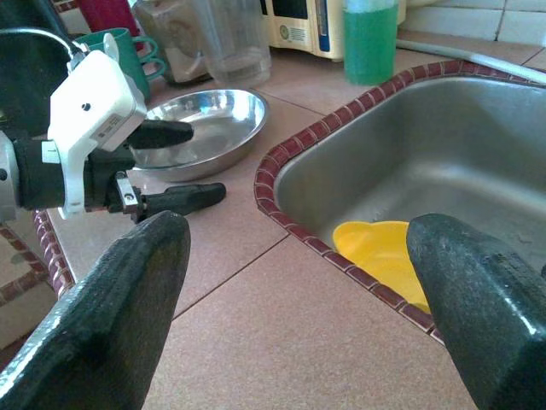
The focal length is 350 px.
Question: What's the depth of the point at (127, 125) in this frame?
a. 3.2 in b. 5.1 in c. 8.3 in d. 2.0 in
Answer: c.

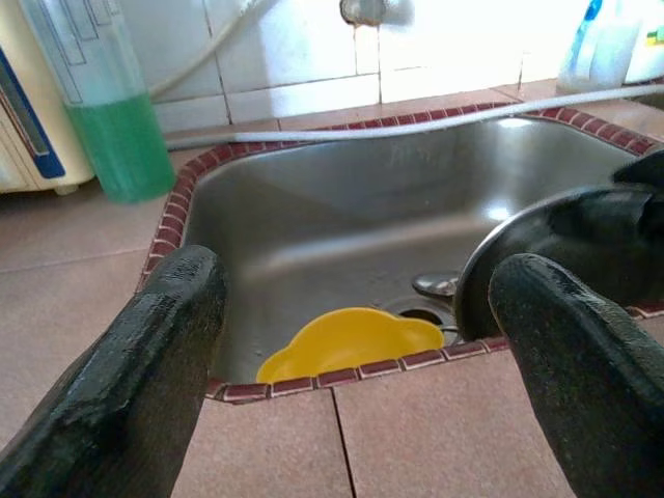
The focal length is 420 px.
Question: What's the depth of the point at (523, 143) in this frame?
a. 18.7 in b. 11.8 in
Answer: a.

